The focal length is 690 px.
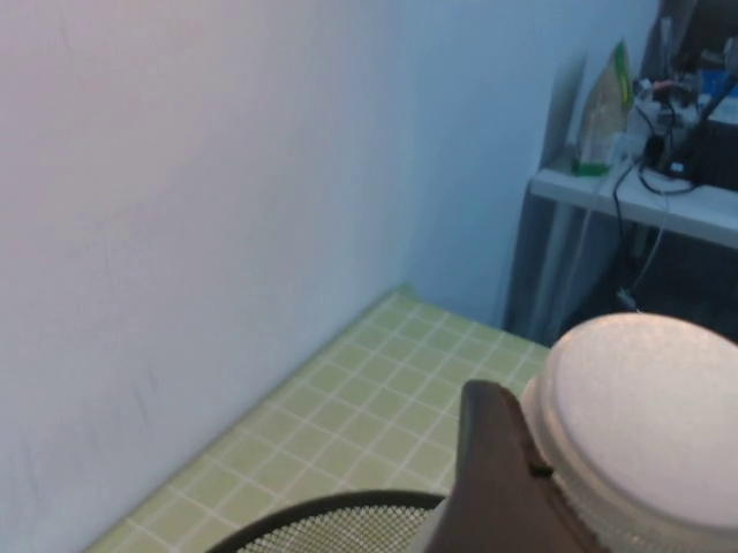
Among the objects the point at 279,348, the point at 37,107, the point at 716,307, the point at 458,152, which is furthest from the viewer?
the point at 716,307

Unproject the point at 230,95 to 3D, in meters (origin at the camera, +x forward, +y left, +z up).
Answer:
(0.493, 0.095, 0.135)

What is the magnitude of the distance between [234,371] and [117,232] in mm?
205

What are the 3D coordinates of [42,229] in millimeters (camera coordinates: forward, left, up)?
(406, 186, 33)

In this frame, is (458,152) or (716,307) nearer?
(458,152)

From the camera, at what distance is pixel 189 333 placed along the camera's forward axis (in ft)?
1.800

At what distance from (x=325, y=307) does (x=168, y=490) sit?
0.762ft

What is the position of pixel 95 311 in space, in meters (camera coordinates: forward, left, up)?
(0.460, 0.177, -0.017)

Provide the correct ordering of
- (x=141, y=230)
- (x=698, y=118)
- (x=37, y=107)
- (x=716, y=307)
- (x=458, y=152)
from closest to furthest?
(x=37, y=107) < (x=141, y=230) < (x=458, y=152) < (x=698, y=118) < (x=716, y=307)

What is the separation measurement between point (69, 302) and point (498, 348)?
0.451 metres

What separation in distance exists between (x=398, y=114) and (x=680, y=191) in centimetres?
58.1

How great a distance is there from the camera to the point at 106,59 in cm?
40.2

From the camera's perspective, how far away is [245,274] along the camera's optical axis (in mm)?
581

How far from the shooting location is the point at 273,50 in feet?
1.684

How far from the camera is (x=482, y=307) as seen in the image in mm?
1136

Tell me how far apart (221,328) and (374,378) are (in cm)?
18.7

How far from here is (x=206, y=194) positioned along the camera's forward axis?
1.667 ft

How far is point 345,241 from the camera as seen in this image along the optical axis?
2.289 feet

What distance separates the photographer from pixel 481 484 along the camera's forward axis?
7.7cm

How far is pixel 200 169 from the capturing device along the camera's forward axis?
0.494m

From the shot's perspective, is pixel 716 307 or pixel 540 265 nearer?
pixel 540 265

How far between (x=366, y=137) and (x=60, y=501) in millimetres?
401

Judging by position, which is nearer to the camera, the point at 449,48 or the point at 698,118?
the point at 449,48
